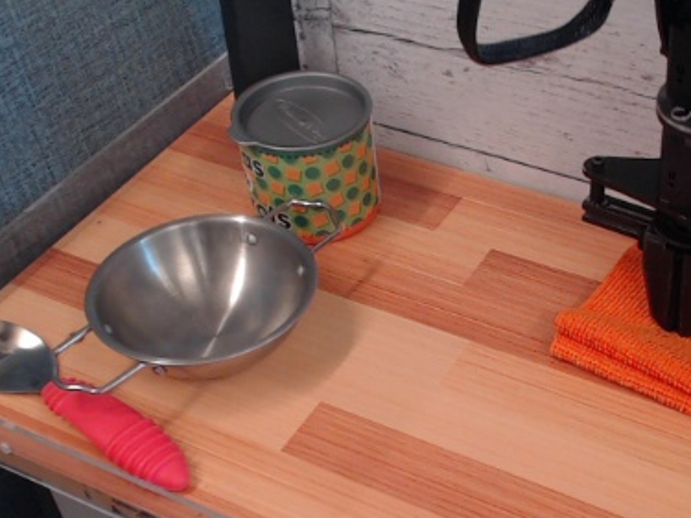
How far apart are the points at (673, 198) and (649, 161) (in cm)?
3.1
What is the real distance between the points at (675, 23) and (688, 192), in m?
0.070
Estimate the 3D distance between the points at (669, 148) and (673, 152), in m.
0.002
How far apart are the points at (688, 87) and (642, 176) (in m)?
0.061
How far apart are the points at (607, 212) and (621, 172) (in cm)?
2.1
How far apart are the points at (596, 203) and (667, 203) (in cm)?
4.1
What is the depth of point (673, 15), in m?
0.403
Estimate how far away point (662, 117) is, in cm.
41.3
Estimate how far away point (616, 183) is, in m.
0.458
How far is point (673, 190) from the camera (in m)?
0.439
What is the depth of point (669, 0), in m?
0.395
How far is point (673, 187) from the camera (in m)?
0.438
